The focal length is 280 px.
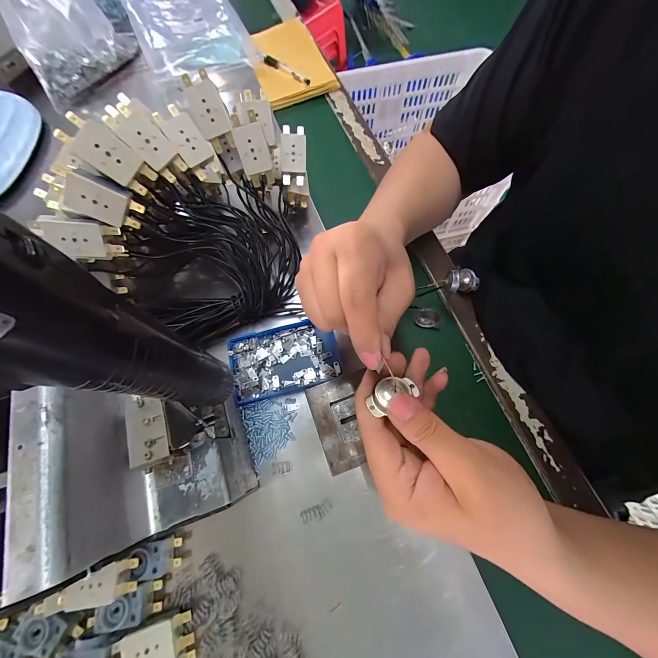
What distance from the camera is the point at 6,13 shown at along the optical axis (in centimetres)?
45.5

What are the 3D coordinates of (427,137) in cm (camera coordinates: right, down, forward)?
(11.7, -22.6, 33.1)

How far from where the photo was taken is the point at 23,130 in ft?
1.394

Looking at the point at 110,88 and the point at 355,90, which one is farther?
the point at 355,90

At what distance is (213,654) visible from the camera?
220 millimetres

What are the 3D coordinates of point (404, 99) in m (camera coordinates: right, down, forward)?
(0.229, -0.698, 0.849)

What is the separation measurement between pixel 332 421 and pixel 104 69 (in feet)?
2.307

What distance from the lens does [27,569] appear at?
0.129 m

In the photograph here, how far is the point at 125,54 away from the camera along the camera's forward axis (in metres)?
0.495

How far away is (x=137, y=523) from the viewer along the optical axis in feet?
0.595

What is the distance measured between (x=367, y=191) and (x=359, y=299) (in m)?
0.713

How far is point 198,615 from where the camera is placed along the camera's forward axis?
0.749 ft

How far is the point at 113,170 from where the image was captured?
8.18 inches

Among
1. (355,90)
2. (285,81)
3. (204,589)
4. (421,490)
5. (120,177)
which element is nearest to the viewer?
(421,490)

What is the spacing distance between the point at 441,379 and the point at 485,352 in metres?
0.166

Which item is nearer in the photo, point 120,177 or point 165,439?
point 165,439

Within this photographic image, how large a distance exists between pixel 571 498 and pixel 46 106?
0.901 meters

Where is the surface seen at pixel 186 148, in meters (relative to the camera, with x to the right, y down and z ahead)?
(-0.122, -0.155, 0.240)

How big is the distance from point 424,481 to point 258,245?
9.89 inches

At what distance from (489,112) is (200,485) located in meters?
0.403

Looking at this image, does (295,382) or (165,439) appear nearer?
(165,439)

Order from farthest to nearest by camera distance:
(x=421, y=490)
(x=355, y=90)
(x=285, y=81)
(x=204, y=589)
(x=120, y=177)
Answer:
(x=355, y=90) → (x=285, y=81) → (x=204, y=589) → (x=120, y=177) → (x=421, y=490)

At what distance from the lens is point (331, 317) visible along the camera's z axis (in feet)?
0.568
